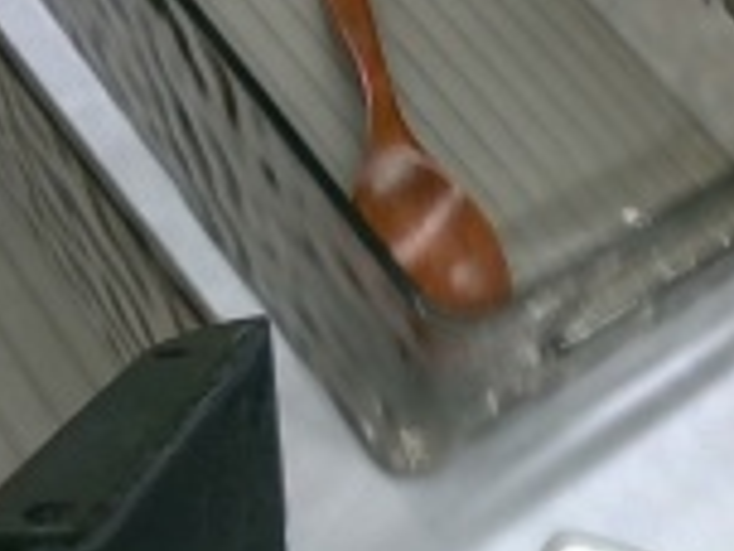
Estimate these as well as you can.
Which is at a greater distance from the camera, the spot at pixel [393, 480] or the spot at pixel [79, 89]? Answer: the spot at pixel [79, 89]
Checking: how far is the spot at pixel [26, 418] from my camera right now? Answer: 24.9 centimetres
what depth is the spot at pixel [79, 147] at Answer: 20.3 centimetres
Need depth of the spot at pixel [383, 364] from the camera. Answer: 21.8 centimetres
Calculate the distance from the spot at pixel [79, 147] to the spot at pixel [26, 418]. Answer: 7.5 centimetres
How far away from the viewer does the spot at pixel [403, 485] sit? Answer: 25.0 centimetres
